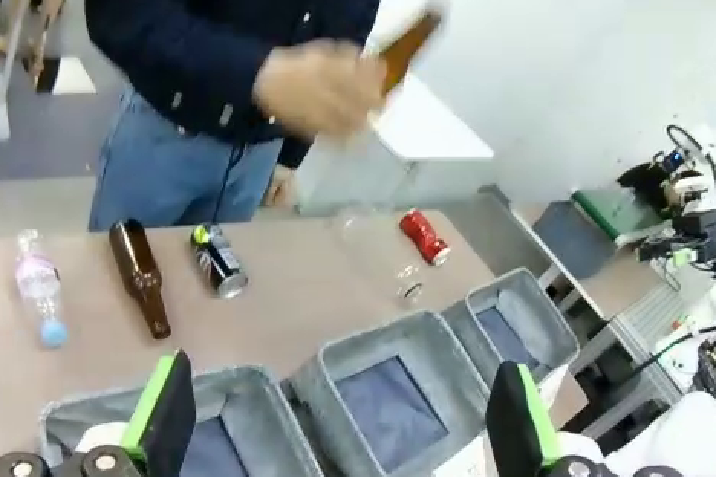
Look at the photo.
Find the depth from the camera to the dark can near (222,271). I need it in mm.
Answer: That's 700 mm.
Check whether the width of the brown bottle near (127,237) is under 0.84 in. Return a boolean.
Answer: False
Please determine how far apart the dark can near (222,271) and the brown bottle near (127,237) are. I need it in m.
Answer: 0.128 m
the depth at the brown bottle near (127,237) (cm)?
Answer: Roughly 67.0 cm from the viewpoint.
